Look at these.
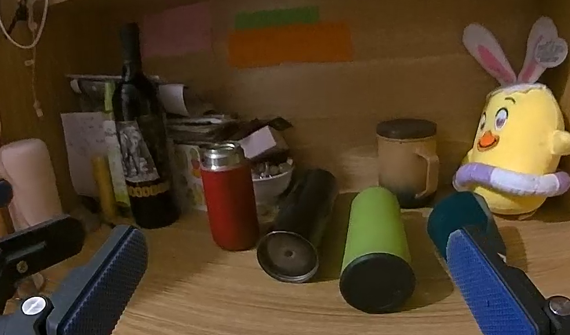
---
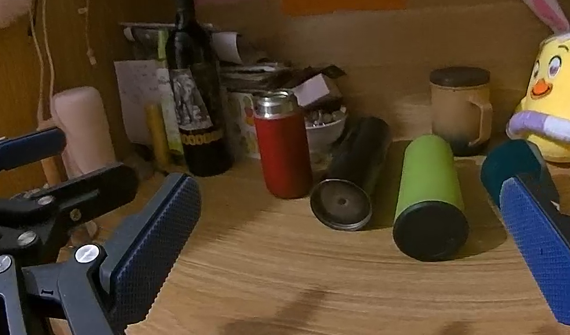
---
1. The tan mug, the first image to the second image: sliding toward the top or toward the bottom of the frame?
Toward the top.
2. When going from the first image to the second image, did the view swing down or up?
Down.
